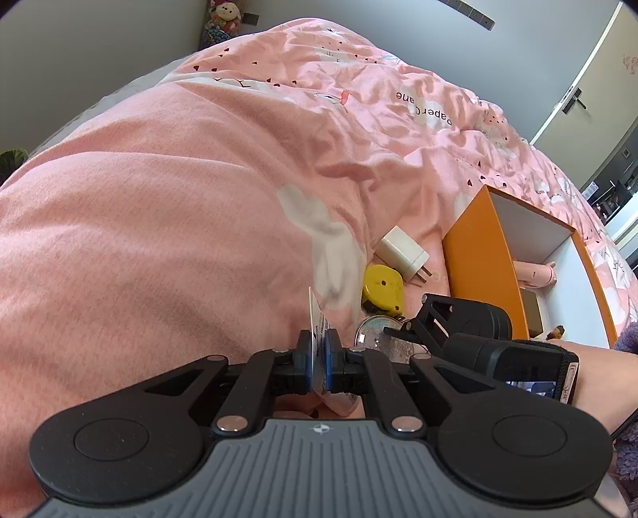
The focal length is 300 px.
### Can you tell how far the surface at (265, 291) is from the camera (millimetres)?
approx. 153 millimetres

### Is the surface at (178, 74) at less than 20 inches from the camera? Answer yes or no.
yes

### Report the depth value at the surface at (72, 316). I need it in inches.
approx. 2.6 inches

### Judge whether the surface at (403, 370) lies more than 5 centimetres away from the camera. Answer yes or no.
yes

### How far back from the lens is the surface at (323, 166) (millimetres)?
approx. 330 millimetres

